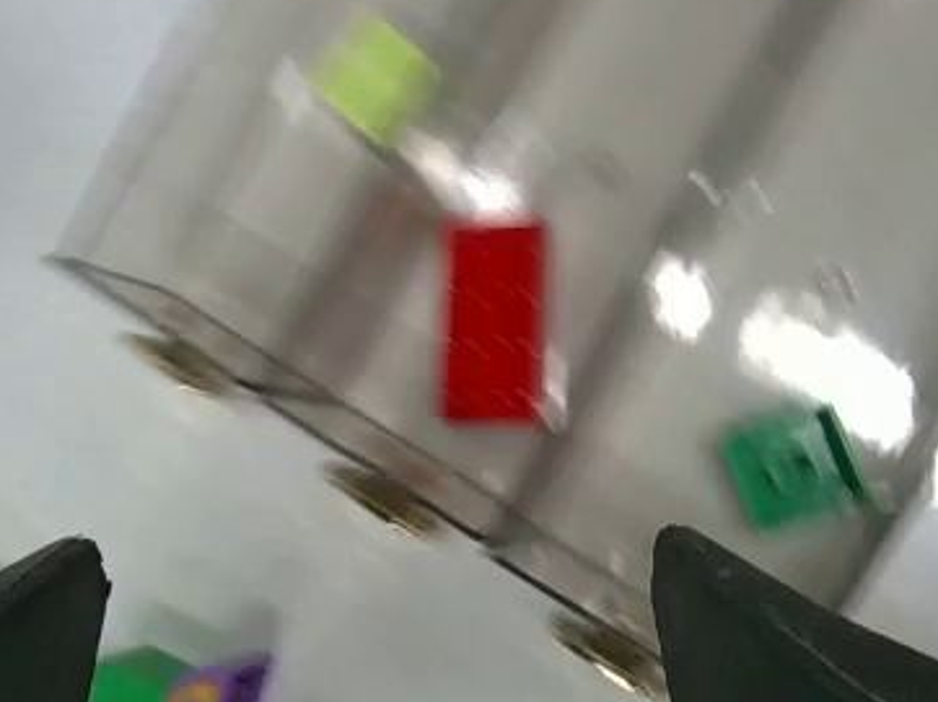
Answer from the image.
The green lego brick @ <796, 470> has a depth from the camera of 28.9cm.
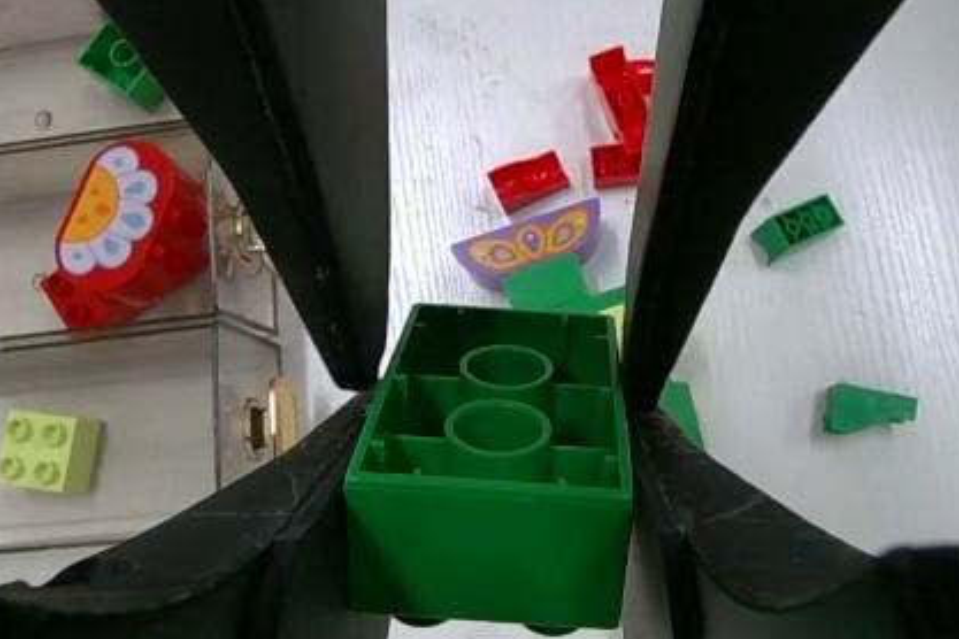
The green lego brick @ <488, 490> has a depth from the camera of 9.8cm.
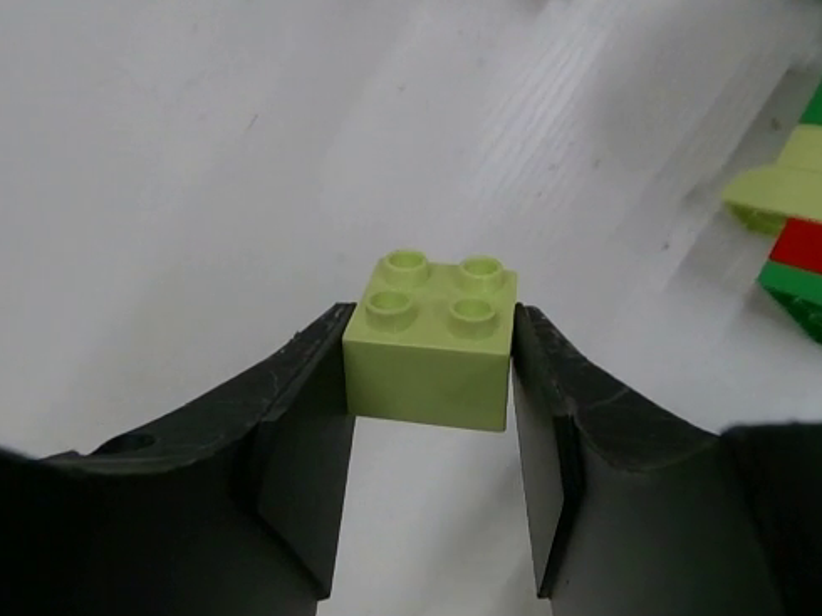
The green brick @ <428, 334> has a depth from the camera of 12.4cm.
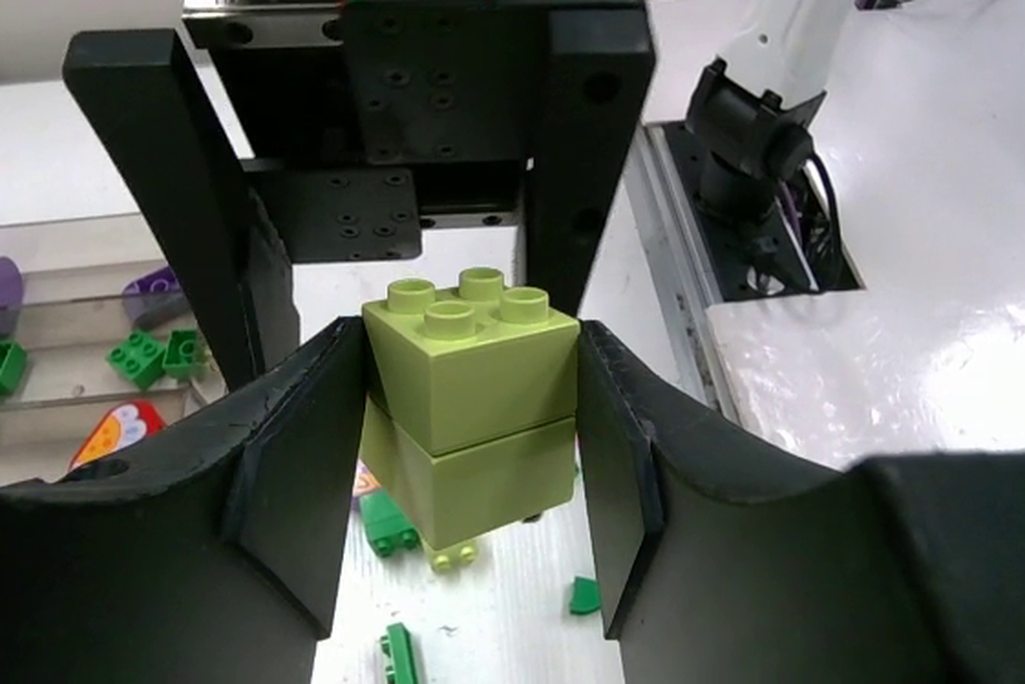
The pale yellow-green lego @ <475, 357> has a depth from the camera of 12.3cm.
